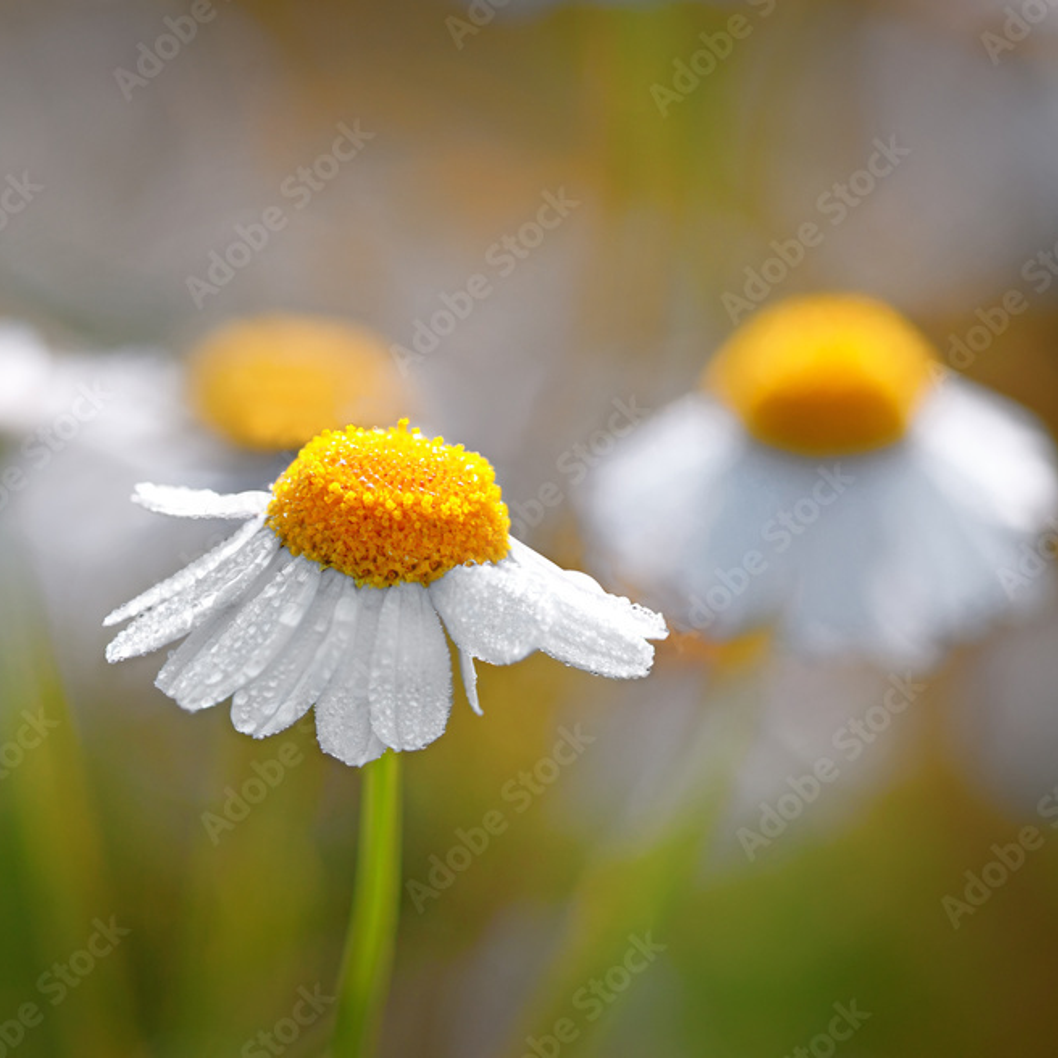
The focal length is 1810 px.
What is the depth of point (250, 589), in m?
0.07
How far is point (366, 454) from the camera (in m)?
0.07
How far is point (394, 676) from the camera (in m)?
0.07
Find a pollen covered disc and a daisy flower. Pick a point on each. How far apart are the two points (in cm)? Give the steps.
Pollen covered disc: at (389, 507), depth: about 6.8 cm
Daisy flower: at (366, 599), depth: about 6.8 cm
Gap across the image: about 0.4 cm
Depth gap = 6.8 - 6.8 = 0.0 cm
Distance = sqrt(gap across the image^2 + depth gap^2) = sqrt(0.4^2 + 0.0^2) = 0.4 cm
